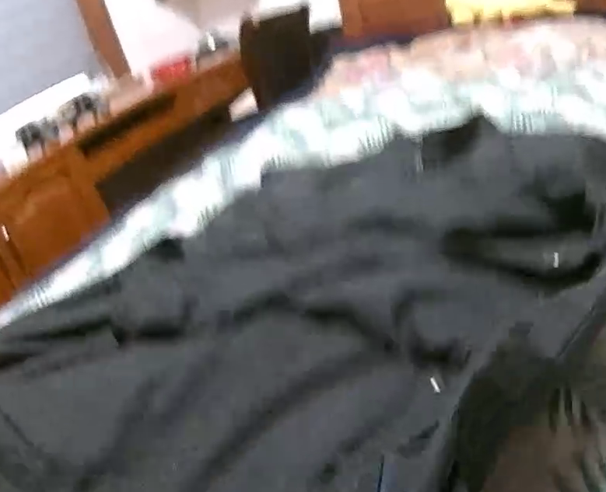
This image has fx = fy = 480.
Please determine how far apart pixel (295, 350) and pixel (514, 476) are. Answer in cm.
Approximately 18.9 cm
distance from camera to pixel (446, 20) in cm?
Approximately 164.5 cm
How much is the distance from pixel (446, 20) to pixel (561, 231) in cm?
Approximately 161.1 cm
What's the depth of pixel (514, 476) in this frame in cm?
Approximately 18.9 cm
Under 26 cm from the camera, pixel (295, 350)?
No
